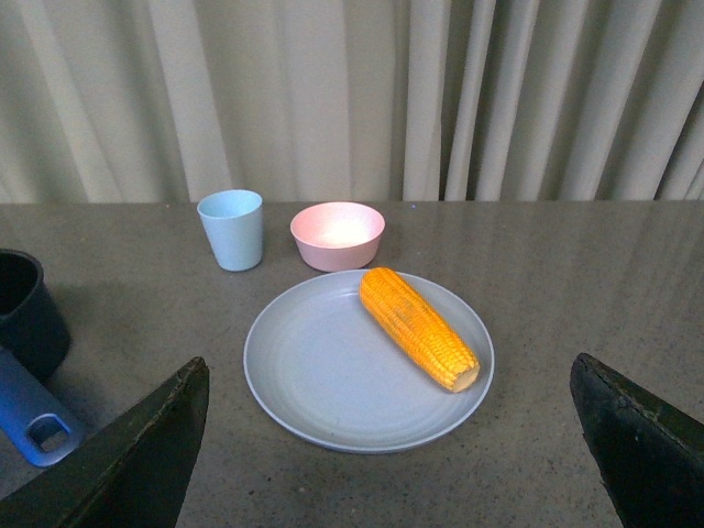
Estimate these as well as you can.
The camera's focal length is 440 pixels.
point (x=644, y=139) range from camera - 660 mm.
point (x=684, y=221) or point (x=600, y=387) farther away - Point (x=684, y=221).
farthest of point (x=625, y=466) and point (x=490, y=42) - Point (x=490, y=42).
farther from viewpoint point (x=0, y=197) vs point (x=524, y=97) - Point (x=0, y=197).
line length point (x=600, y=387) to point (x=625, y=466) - 15 mm.
